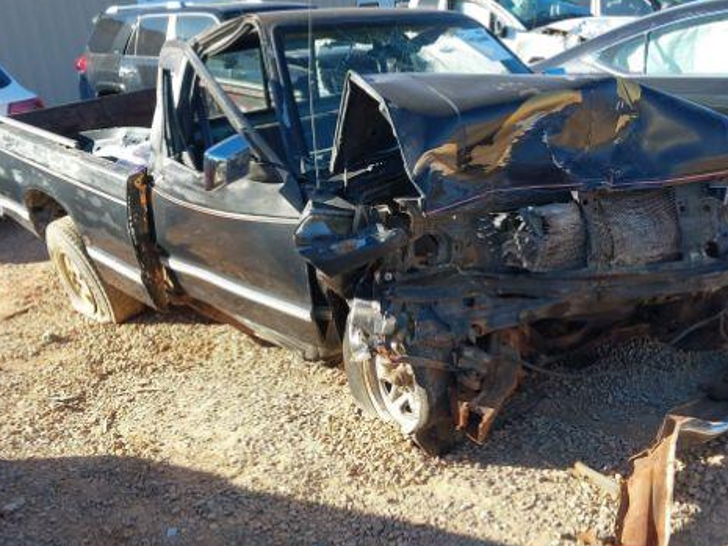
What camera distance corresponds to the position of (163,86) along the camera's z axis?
166 inches

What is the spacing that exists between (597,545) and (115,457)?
2090mm

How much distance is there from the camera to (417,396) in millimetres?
3181

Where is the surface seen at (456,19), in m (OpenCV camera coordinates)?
(0.54, -1.48, 4.79)

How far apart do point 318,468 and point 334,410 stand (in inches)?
18.0

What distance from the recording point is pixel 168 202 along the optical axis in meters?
4.01

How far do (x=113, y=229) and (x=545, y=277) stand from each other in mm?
2401

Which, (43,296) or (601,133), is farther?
(43,296)

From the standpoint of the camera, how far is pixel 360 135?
128 inches

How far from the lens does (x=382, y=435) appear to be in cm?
355

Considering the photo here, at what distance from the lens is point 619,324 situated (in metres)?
3.64

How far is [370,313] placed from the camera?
307 cm

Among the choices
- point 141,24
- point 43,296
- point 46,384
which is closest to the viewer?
point 46,384

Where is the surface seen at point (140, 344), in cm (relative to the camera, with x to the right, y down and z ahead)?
(-132, 43, 482)

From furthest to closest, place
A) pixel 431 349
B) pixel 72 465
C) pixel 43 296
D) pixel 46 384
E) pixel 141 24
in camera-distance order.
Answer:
pixel 141 24, pixel 43 296, pixel 46 384, pixel 72 465, pixel 431 349

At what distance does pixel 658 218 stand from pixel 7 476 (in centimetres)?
296

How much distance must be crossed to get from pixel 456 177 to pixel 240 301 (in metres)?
1.32

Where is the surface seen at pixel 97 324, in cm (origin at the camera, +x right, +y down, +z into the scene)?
(-171, 33, 523)

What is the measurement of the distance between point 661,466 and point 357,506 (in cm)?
112

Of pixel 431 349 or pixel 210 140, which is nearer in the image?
pixel 431 349

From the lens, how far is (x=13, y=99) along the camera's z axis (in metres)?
7.42

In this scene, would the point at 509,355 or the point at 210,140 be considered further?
the point at 210,140

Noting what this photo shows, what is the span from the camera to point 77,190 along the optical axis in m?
4.64
